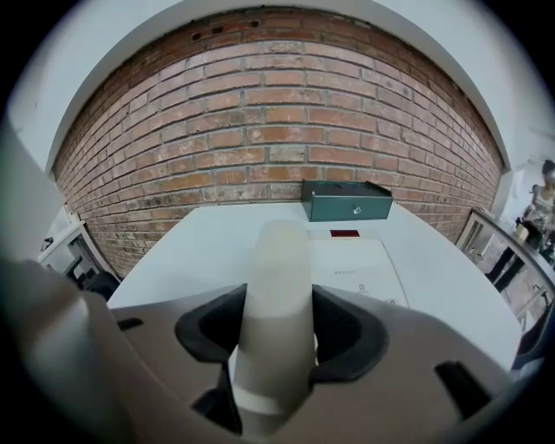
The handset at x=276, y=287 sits 9 cm from the camera.
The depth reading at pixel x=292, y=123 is 33 cm.
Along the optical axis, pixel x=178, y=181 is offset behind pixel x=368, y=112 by 10 cm.
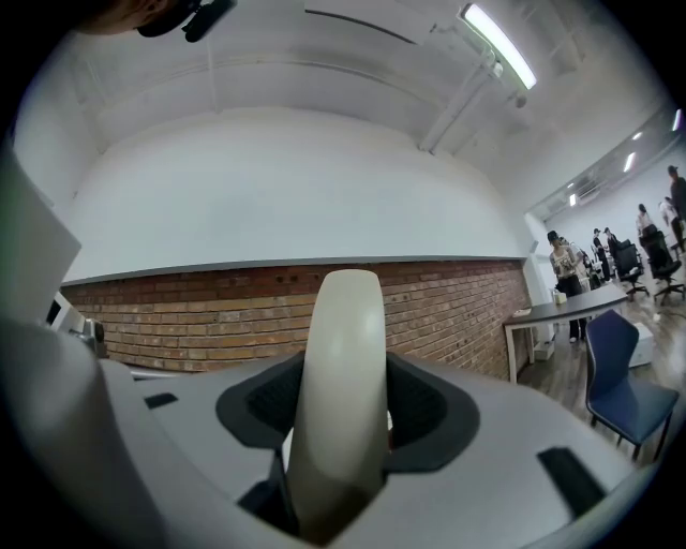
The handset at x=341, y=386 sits 9 cm from the camera.
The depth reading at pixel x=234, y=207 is 72 cm.
